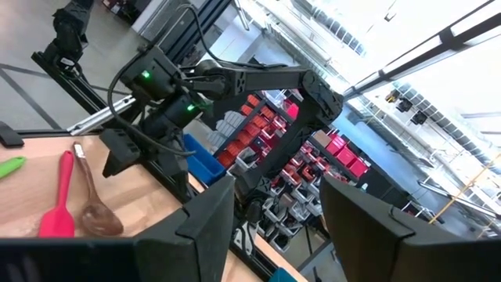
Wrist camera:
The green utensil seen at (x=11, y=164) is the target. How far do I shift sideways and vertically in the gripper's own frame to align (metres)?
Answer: In the end effector's frame, pointing the fingers straight at the green utensil seen at (x=11, y=164) calls for a shift of 0.342 m to the left and 0.094 m down.
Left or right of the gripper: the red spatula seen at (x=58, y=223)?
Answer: Compared with the jaws, the red spatula seen at (x=58, y=223) is off to the left.
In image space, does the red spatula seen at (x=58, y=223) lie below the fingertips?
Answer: Yes.
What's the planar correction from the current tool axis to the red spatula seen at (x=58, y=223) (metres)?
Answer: The sideways and vertical offset from the gripper's axis to the red spatula seen at (x=58, y=223) is 0.266 m to the left and 0.160 m down.
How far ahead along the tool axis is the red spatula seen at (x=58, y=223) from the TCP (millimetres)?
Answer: In the gripper's forward direction, the gap from the tips to the red spatula seen at (x=58, y=223) measures 173 mm.
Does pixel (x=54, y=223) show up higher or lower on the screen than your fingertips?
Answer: Pixel (x=54, y=223) is lower in the photo.
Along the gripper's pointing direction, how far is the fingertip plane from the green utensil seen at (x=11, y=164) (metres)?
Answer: The axial distance from the jaws to the green utensil seen at (x=11, y=164) is 0.213 m.
